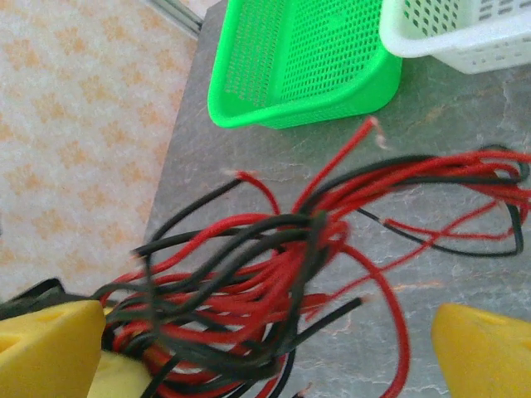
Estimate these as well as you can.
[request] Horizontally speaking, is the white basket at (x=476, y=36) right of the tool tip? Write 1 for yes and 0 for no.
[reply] 1
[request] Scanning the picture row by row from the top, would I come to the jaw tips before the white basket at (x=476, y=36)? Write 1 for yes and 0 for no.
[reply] 0.
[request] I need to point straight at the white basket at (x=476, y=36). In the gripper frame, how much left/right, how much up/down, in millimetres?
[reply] Shift 138 mm to the right and 74 mm up.
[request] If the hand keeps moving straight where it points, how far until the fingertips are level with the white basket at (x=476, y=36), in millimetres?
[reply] 171 mm or so.
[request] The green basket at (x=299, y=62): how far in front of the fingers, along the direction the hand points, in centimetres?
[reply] That'd be 44.6 cm.
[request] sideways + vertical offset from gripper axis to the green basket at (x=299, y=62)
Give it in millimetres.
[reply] In gripper coordinates, pointing the fingers straight at the green basket at (x=299, y=62) calls for a shift of 45 mm to the right and 41 mm up.
